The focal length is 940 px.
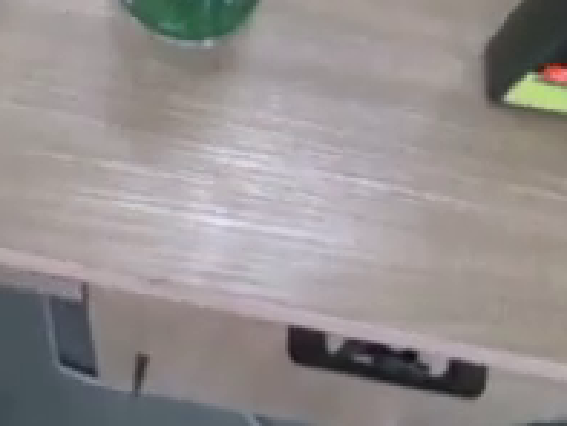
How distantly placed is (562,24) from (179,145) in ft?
0.573

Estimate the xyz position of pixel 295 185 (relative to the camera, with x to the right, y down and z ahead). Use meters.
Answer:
(0.004, -0.013, 0.450)

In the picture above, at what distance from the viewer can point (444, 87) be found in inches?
18.87

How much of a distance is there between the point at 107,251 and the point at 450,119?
0.179 meters

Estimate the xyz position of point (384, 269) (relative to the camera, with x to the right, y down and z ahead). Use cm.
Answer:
(4.5, 2.5, 45.0)

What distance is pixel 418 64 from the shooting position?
479 millimetres

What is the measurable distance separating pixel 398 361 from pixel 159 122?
187 mm

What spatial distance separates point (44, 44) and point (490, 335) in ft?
0.810

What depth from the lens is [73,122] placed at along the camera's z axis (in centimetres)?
43.5

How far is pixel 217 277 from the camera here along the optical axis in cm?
43.1

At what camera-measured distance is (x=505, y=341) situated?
45.4 cm

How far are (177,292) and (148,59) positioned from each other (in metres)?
0.112

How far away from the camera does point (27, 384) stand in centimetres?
109.0

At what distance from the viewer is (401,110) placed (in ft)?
1.545

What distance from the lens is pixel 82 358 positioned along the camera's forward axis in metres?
1.107

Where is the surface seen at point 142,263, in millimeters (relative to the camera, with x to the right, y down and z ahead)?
(-64, 22, 426)

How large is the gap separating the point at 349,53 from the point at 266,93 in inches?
1.91

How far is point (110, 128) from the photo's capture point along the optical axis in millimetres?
438
